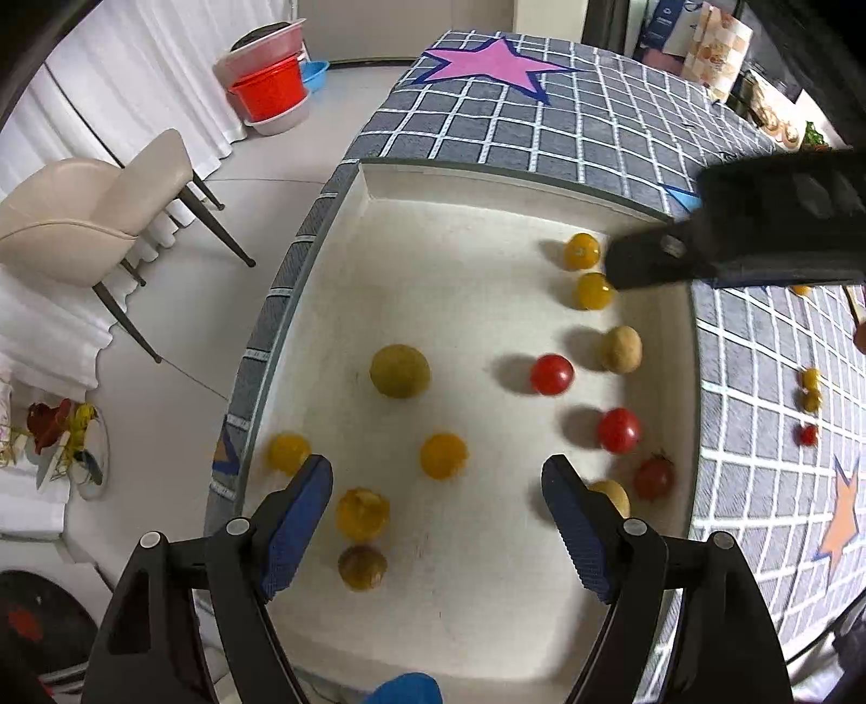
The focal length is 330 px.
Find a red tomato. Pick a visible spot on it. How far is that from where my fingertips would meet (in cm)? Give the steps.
Where the fingertips would meet: at (435, 456), depth ≈ 13.1 cm
Red tomato: at (551, 375), depth ≈ 14.7 cm
Ahead = object depth - fingertip depth = 14.7 - 13.1 = 1.6 cm
Right of the fingertips ≈ 5.3 cm
Down from the fingertips ≈ -3.2 cm
Straight-line distance = √(ahead² + right² + down²) = √(1.6² + 5.3² + (-3.2)²) = 6.4 cm
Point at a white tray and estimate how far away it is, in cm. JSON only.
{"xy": [437, 260], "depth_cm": 19.0}
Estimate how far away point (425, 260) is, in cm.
19.0
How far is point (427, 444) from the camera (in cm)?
14.5
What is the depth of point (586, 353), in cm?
16.7
